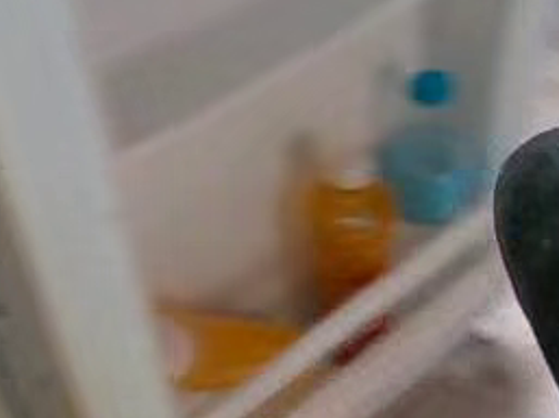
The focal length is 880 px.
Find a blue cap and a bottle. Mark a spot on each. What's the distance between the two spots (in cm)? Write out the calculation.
Blue cap: at (431, 85), depth ~ 59.8 cm
Bottle: at (427, 155), depth ~ 62.8 cm
Offset across the image ~ 4.8 cm
Depth offset = 62.8 - 59.8 = 3.0 cm
Total distance = sqrt(offset across the image**2 + depth offset**2) = sqrt(4.8**2 + 3.0**2) = 5.7 cm
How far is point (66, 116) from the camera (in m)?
0.371
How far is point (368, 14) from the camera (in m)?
0.497
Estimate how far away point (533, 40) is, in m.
0.581
